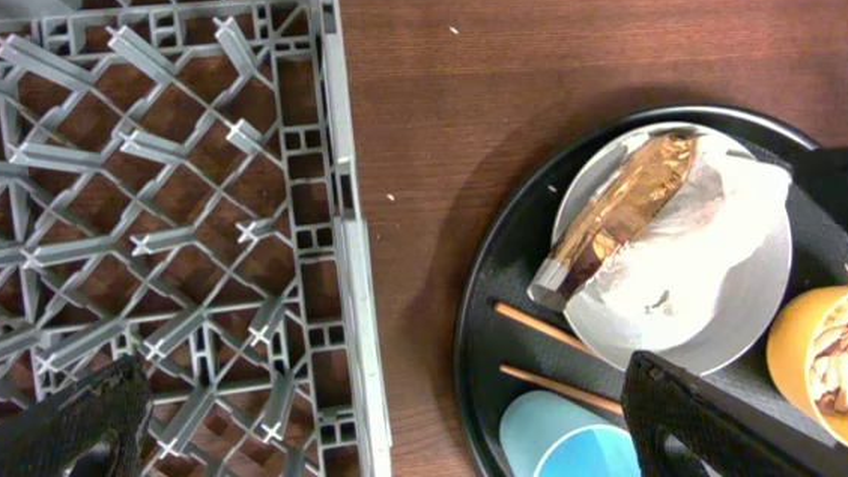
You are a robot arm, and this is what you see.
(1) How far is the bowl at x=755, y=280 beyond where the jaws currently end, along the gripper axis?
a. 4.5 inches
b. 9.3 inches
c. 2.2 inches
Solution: b
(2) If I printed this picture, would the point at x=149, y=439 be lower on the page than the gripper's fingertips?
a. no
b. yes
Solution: b
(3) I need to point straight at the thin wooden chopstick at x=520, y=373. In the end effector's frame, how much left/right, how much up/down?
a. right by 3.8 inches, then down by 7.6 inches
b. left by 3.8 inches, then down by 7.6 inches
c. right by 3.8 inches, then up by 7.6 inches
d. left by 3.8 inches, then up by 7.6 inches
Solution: a
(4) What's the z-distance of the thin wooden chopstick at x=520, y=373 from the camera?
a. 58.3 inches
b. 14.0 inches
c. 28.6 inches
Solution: b
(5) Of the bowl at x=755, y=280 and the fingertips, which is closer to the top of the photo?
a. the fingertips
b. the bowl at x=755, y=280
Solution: b
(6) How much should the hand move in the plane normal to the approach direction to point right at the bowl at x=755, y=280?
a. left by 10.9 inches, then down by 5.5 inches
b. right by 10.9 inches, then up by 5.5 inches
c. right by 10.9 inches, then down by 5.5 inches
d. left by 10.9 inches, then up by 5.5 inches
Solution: c
